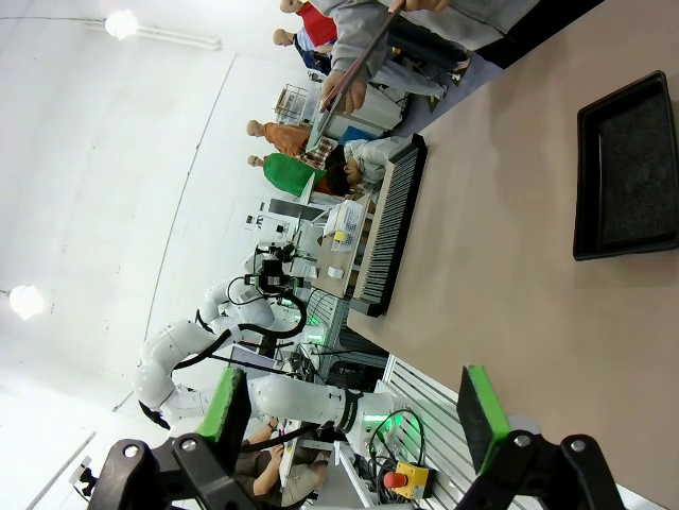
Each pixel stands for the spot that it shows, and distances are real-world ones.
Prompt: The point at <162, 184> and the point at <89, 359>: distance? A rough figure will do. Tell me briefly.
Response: Looks like 9 feet.

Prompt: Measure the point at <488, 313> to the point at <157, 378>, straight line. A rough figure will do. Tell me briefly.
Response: About 3 feet, straight-line.

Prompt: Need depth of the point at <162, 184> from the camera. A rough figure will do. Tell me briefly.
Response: I'd estimate 17 feet.

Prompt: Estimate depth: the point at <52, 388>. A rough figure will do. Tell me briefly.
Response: That's 12 feet.

